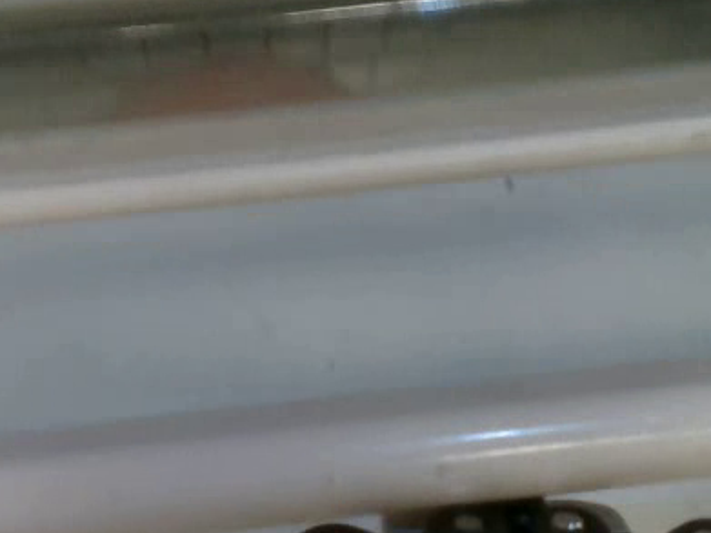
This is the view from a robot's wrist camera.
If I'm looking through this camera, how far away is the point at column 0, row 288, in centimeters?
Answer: 34.6cm
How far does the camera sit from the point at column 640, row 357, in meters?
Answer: 0.334m
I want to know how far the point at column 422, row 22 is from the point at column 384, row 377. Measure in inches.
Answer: 5.6in
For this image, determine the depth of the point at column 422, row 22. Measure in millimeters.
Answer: 400mm
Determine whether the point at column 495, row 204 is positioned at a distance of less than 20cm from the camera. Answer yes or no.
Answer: No
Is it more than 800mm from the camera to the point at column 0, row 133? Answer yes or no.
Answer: No
